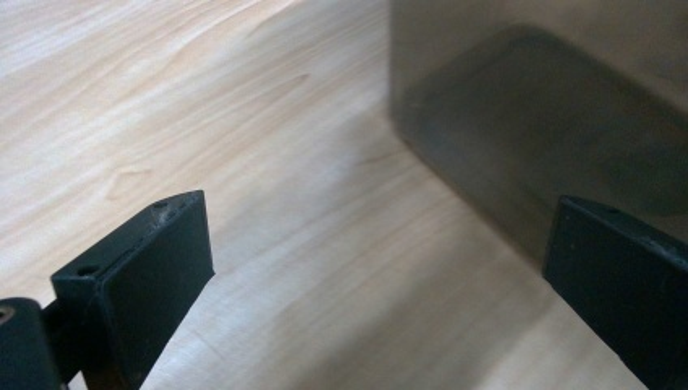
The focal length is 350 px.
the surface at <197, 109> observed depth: 18.0 centimeters
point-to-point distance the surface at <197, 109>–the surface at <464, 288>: 15.3 centimeters
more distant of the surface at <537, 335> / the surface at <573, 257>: the surface at <537, 335>
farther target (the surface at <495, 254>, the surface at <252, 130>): the surface at <252, 130>
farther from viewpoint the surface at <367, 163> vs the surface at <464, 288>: the surface at <367, 163>
